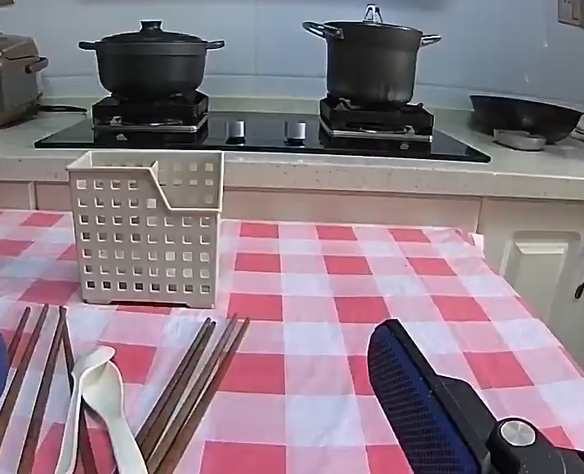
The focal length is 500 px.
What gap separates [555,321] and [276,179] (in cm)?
63.9

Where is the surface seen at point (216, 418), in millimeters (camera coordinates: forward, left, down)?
(354, 52, 135)

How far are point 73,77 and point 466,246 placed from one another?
1084mm

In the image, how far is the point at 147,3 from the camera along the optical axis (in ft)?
3.849

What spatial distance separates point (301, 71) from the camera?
4.163 ft

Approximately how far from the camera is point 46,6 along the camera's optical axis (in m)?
1.146

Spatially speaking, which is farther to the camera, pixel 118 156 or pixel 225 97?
pixel 225 97

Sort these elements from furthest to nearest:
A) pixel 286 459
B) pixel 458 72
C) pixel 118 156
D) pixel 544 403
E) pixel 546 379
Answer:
pixel 458 72
pixel 118 156
pixel 546 379
pixel 544 403
pixel 286 459

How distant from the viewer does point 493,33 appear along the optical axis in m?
1.261

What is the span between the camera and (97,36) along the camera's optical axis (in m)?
1.192

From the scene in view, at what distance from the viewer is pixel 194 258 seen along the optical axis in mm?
485

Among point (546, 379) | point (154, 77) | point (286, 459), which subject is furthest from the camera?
point (154, 77)

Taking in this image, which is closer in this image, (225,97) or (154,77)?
(154,77)

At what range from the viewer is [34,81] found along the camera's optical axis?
1049mm

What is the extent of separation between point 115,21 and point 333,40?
24.25 inches

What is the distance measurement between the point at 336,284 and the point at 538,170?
47.9 centimetres

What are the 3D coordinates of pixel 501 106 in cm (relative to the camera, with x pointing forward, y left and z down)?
(112.8, -52.1, -30.1)

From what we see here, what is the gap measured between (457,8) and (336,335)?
44.05 inches

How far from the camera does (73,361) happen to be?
395 millimetres

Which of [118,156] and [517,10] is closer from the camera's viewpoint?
[118,156]

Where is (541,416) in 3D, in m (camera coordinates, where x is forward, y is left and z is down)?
(0.363, -0.212, 0.148)

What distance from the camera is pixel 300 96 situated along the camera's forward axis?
4.240 feet

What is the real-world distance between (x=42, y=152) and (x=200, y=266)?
1.421ft
